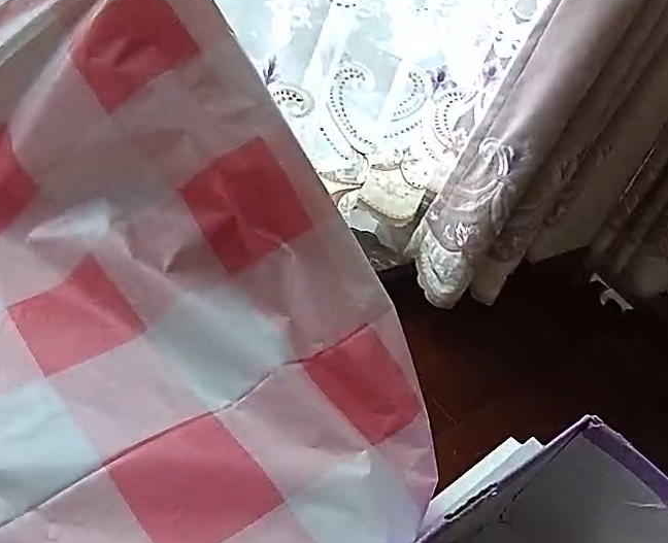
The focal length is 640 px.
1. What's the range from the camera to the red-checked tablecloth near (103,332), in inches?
11.6 inches, roughly.
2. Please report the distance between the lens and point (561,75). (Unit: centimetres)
Point (561,75) sits about 94.6 centimetres away.
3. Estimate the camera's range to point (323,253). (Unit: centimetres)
Looks like 32.2 centimetres.
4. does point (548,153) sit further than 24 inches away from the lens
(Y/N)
Y.
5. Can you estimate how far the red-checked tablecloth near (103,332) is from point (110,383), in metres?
Around 0.033 metres.
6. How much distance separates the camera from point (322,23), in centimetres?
It's roughly 92.0 centimetres from the lens.
